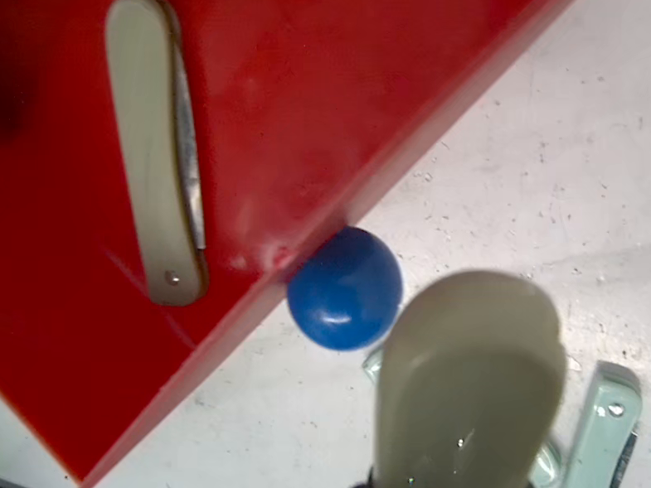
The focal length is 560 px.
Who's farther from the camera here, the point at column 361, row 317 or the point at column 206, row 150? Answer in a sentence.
Of the point at column 361, row 317 and the point at column 206, row 150, the camera is farther from the point at column 206, row 150.
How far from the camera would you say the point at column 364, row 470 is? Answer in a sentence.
From the lens, the point at column 364, row 470 is about 0.311 m away.
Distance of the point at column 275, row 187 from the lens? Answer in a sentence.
The point at column 275, row 187 appears at a camera distance of 0.187 m.
